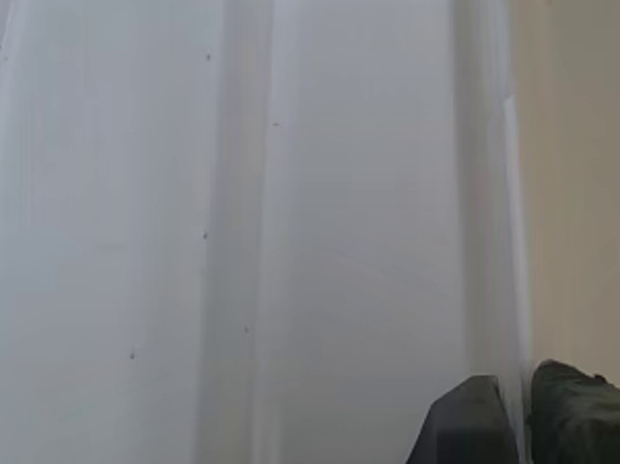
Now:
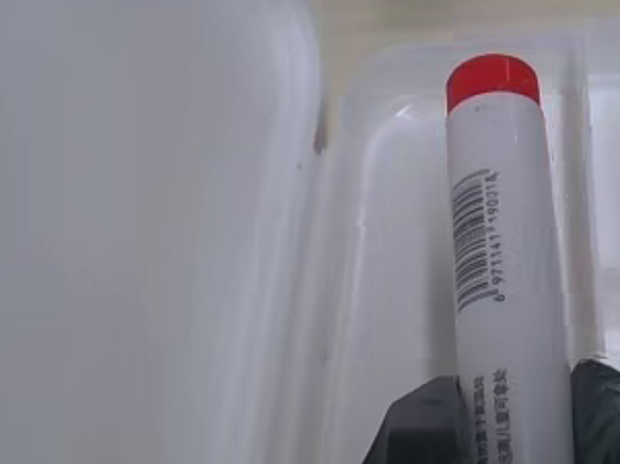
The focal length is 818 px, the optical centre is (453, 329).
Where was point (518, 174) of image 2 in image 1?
out of view
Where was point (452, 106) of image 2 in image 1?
out of view
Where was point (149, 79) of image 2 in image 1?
out of view
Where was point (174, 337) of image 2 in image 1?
out of view
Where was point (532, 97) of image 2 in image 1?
out of view
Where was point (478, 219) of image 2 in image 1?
out of view
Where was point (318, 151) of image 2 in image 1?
out of view
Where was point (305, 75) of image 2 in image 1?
out of view
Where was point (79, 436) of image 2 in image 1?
out of view
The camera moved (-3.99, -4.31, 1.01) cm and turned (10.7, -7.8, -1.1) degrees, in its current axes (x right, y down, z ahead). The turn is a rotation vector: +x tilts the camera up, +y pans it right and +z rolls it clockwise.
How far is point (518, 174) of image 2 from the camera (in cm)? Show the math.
Match in image 1: out of view, so can't triangulate
Depth ≈ 10.4 cm
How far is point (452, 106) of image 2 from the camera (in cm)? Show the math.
Match in image 1: out of view, so can't triangulate
Depth ≈ 11.2 cm
